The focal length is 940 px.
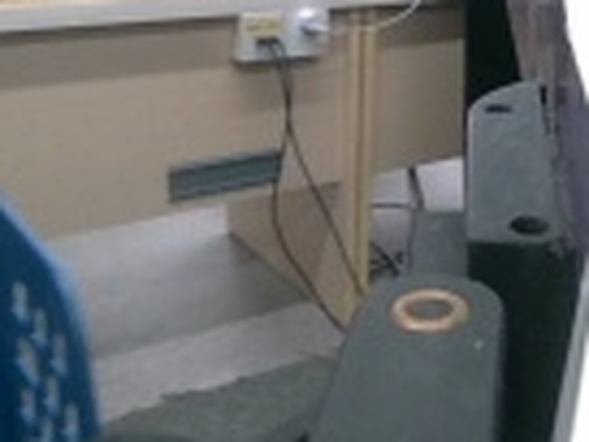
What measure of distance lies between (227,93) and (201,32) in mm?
122

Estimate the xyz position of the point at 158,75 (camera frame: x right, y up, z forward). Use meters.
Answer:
(-0.220, 0.246, 1.631)

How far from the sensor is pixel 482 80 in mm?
1620

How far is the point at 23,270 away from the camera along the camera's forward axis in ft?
0.997

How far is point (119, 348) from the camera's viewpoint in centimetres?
197.3

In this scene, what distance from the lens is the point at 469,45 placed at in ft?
5.213

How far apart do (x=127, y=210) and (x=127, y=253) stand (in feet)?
2.213

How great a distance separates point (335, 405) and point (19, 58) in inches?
60.31

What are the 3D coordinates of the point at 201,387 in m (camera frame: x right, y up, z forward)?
(-0.157, -0.299, 1.837)

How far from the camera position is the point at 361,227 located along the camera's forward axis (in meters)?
1.967

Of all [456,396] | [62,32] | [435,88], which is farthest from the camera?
[435,88]

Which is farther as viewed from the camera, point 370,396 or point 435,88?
point 435,88

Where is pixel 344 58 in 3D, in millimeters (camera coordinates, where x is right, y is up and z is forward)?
(96, 308, 1782)

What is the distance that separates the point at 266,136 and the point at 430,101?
1.205 feet

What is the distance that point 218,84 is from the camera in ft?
5.523

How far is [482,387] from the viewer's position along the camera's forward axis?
6.6cm

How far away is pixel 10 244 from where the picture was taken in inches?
12.25

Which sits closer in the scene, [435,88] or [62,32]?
[62,32]

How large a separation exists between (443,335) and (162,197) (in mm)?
1667

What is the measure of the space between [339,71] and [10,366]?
4.914ft

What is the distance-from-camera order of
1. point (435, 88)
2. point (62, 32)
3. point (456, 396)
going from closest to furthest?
point (456, 396) < point (62, 32) < point (435, 88)

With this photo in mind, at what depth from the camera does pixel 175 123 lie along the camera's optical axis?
1.677m
